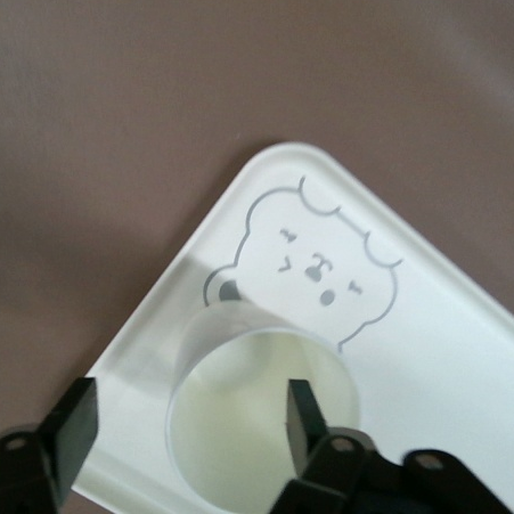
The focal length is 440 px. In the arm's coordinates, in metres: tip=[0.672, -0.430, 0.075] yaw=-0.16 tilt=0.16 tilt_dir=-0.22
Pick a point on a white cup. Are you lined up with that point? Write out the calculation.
White cup: at (239, 357)
Going straight down, the gripper lands at: (178, 354)
Offset right in the picture: about 0.034 m
Offset up in the picture: about -0.007 m
Picture right, in the arm's axes = (cos(yaw), sin(yaw)) = (cos(-0.16), sin(-0.16)) = (0.987, -0.159)
Picture up, in the arm's axes = (-sin(yaw), cos(yaw)) = (0.159, 0.987)
Move = offset right * picture right + offset up * picture up = 0.034 * (0.987, -0.159) + (-0.007) * (0.159, 0.987) = (0.032, -0.012) m
New position = tip + move = (0.672, -0.430) + (0.032, -0.012) = (0.704, -0.442) m
Distance to move = sqrt(0.032^2 + (-0.012)^2) = 0.034 m
Lined up (within 0.02 m)? 0.034 >= 0.02, so no
